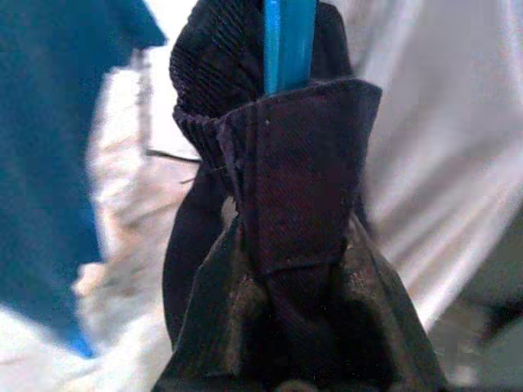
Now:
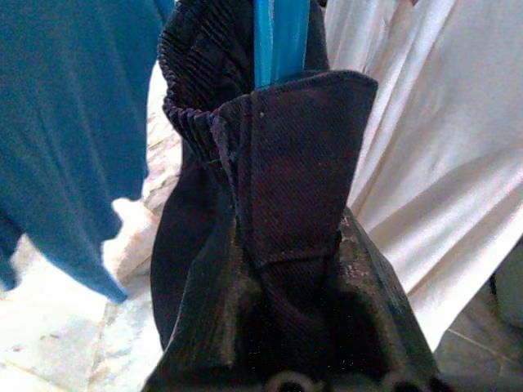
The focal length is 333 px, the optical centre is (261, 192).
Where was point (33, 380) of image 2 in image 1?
out of view
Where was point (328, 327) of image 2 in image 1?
on the gripper
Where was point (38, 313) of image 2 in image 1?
out of view
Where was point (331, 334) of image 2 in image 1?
on the gripper
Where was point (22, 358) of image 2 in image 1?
out of view
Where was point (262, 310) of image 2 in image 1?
on the gripper
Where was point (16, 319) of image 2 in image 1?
out of view
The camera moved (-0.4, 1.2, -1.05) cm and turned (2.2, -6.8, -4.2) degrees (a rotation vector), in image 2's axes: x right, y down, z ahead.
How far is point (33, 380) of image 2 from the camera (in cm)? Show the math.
In image 1: out of view, so can't triangulate
Depth ≈ 66.9 cm
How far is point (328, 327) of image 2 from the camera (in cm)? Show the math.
In image 1: it moves with the camera, so can't triangulate
Depth ≈ 6.3 cm
